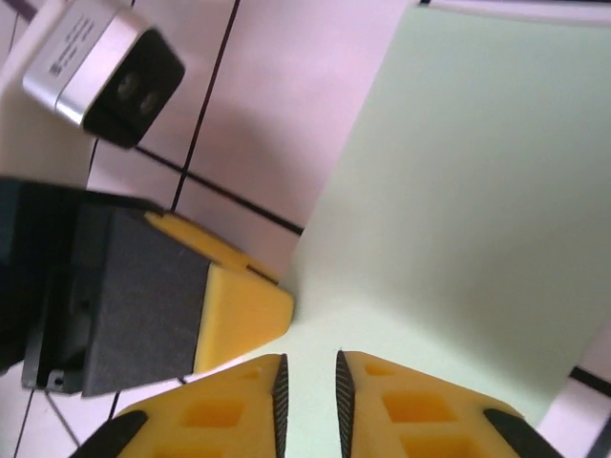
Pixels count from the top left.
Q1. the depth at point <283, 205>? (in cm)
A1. 16.6cm

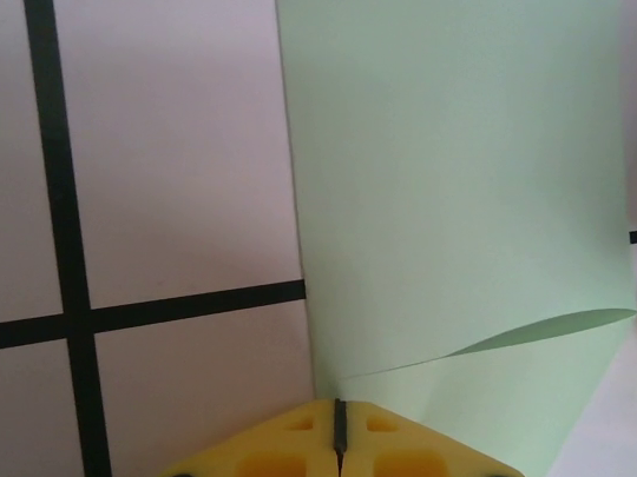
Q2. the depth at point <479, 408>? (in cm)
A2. 11.5cm

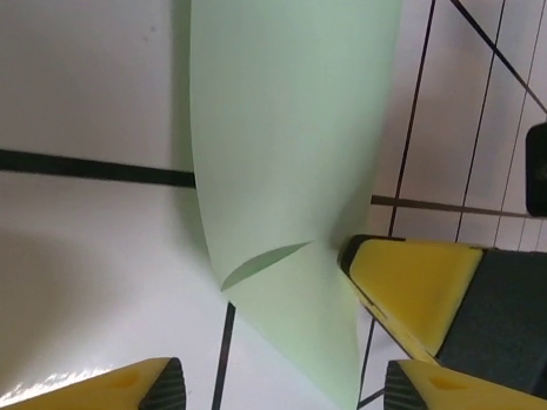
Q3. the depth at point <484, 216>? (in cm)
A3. 33.2cm

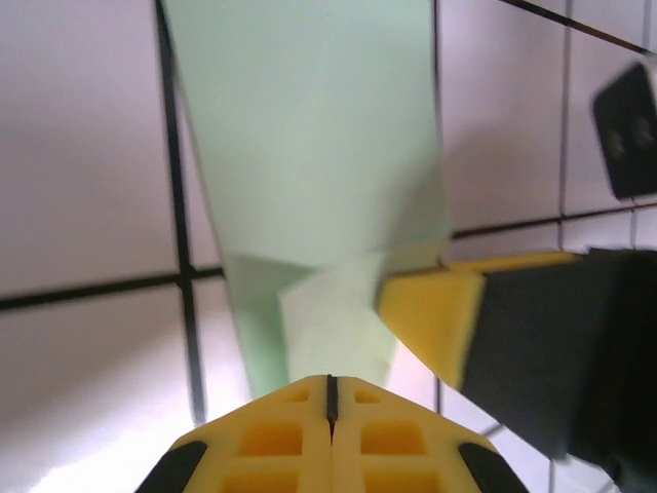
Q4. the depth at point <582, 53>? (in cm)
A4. 21.6cm

